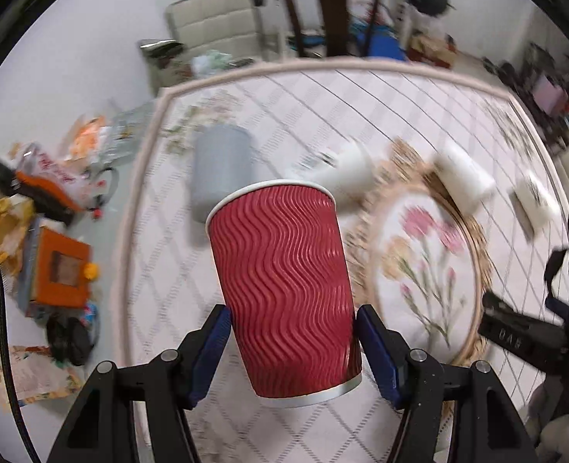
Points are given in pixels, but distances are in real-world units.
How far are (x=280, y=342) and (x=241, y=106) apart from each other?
391 millimetres

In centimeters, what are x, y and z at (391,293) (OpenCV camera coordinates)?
(12.2, 7.0, 24.7)

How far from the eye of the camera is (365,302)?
0.814 ft

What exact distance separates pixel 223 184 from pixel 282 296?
0.551 feet

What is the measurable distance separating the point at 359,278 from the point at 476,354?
0.201 m

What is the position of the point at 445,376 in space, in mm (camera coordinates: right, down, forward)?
(57, 50, 58)

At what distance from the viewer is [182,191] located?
0.329 metres

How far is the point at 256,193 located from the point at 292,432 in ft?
0.892

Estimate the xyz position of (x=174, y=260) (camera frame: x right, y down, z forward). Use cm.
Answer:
(-14.9, 3.8, 29.5)

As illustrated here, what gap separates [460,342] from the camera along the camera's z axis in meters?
0.212

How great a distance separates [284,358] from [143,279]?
0.929ft

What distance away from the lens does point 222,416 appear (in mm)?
221

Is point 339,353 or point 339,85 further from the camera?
point 339,85

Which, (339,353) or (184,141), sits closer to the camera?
(339,353)

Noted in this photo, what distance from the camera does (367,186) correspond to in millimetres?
245

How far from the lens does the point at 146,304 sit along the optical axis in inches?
11.03

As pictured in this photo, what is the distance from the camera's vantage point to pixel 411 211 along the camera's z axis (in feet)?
0.903

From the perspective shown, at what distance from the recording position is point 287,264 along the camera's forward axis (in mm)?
100

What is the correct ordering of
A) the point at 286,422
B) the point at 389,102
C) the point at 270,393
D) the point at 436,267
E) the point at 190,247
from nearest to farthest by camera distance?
1. the point at 270,393
2. the point at 286,422
3. the point at 436,267
4. the point at 190,247
5. the point at 389,102

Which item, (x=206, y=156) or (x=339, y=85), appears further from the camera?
(x=339, y=85)

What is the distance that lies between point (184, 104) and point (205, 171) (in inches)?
10.98

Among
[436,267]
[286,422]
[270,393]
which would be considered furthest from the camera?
[436,267]

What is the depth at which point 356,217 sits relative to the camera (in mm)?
282
